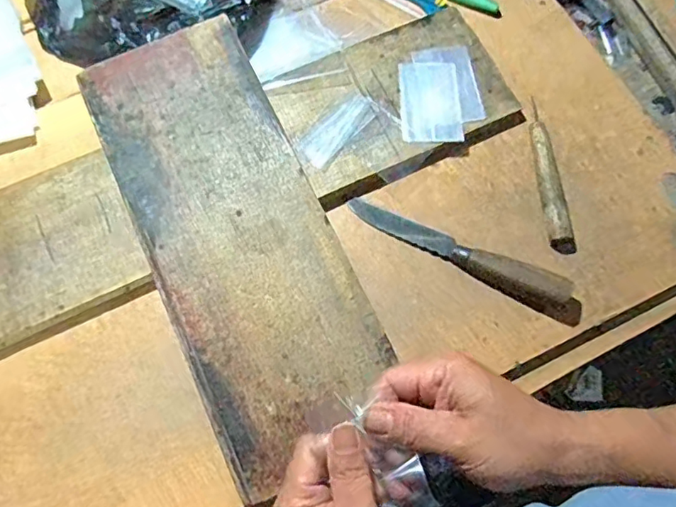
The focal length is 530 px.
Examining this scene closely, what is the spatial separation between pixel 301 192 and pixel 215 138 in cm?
10.9

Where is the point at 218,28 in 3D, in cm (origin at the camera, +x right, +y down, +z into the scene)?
(-13.4, -25.3, 59.2)

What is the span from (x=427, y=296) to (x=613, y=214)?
22.9 centimetres

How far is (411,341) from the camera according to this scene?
1.792 feet

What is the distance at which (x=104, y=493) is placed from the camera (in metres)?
0.50

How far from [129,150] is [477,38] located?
430 millimetres

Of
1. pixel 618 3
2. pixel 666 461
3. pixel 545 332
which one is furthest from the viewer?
pixel 618 3

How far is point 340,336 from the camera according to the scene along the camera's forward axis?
51.5 centimetres

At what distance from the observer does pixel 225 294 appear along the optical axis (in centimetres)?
52.2

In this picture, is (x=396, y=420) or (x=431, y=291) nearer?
(x=396, y=420)

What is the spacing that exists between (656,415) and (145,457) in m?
0.43

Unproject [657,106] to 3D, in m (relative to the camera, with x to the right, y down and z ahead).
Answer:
(0.401, -0.184, 0.670)

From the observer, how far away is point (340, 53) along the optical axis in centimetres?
63.1

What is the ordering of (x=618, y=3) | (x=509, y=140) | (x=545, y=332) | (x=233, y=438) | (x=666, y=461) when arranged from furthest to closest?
(x=618, y=3) > (x=509, y=140) > (x=545, y=332) > (x=233, y=438) > (x=666, y=461)

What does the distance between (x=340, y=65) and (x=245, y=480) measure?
1.502 ft

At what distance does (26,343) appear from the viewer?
21.30 inches

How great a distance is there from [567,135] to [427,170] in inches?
6.82

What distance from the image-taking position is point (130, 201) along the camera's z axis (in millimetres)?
547

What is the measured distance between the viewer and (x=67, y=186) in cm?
57.8

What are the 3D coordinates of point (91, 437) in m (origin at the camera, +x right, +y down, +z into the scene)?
(-0.240, 0.179, 0.518)

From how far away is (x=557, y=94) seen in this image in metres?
0.64

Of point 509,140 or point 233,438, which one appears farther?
point 509,140
